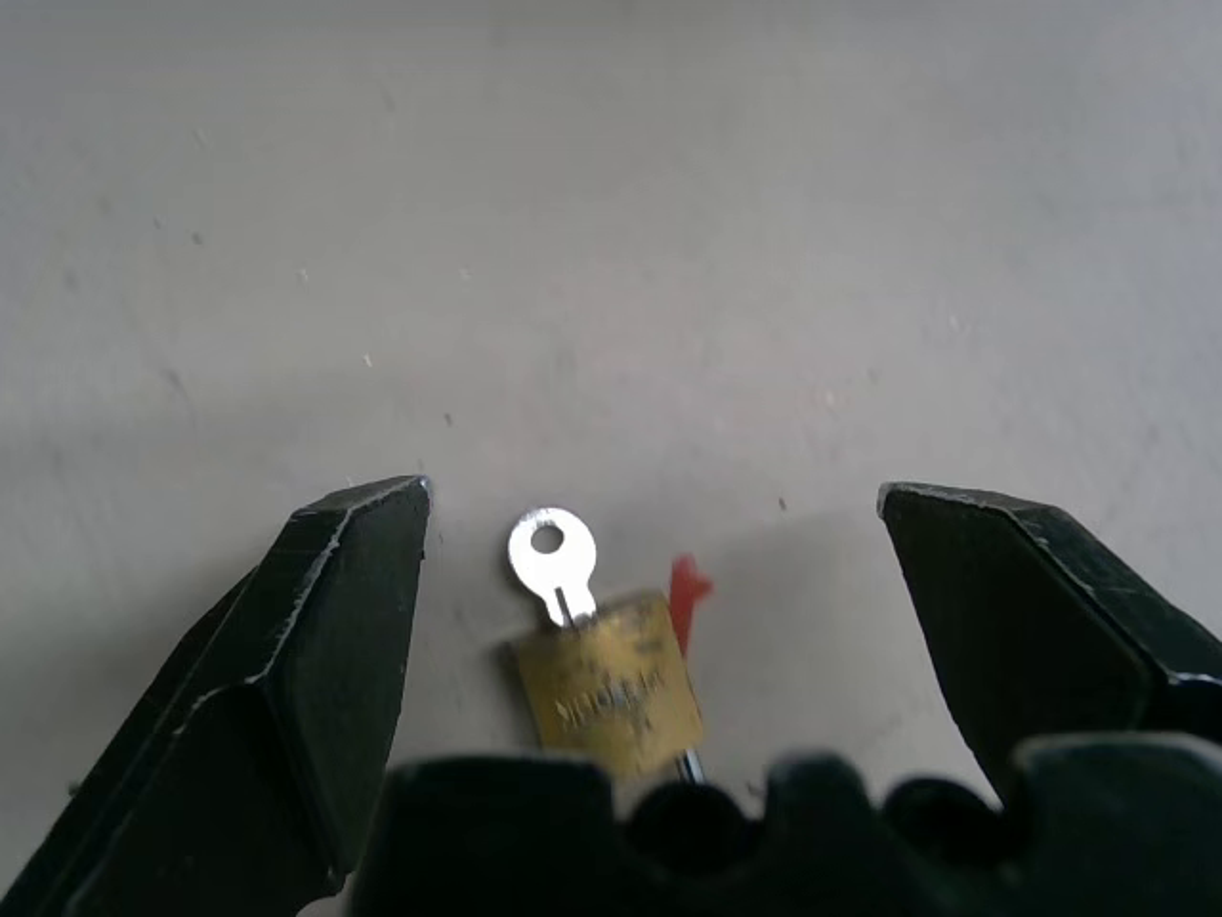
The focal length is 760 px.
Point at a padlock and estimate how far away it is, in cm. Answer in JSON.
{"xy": [604, 677], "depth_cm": 10.2}
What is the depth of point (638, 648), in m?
0.104
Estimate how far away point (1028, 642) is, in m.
0.072
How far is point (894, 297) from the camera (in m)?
0.138
